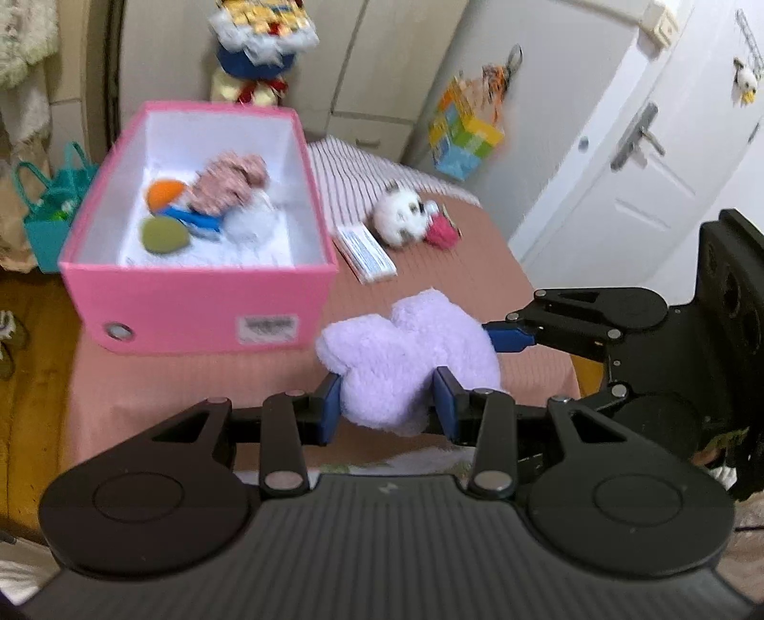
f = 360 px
1. If you cut the photo in half but wanted to keep the part of the open pink box at pixel [201, 296], which half would you keep, right or left?
Left
2. After applying np.flipud to the image, which would appear lower, the lilac plush toy or the pink plush at pixel [442, 232]?
The pink plush
